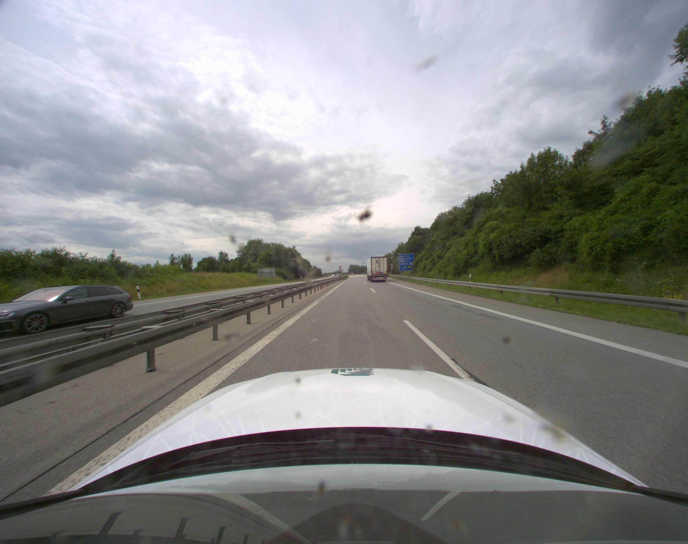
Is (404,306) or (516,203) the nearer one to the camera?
(404,306)

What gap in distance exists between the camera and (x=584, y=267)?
15.0 meters

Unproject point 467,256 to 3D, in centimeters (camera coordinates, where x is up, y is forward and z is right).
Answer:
(156, 2982, 1368)

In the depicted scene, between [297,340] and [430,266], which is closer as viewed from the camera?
[297,340]

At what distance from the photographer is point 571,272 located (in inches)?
625

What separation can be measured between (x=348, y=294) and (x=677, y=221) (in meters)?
15.8

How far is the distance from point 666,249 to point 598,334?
9606mm

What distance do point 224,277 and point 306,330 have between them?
42.4 m

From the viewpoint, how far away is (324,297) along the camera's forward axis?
1640cm

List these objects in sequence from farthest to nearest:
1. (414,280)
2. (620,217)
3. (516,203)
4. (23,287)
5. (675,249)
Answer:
(414,280) > (516,203) > (23,287) > (620,217) > (675,249)

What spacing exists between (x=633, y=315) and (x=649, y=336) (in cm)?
228

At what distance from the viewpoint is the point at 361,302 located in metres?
13.6

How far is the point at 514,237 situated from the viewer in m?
21.8

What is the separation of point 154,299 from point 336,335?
1147 centimetres

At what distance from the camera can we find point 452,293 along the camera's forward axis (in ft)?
60.0

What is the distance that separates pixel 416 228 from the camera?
6482cm

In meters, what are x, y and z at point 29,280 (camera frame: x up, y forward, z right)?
(-0.69, 17.42, -21.59)

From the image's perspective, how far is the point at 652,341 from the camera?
540 cm

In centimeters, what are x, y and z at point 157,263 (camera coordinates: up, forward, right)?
(95, 3336, -2483)

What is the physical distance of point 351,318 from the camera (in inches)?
338

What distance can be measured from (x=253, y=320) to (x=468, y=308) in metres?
8.33

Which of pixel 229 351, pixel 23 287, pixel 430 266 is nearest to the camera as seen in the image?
pixel 229 351

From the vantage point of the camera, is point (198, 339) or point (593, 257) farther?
point (593, 257)
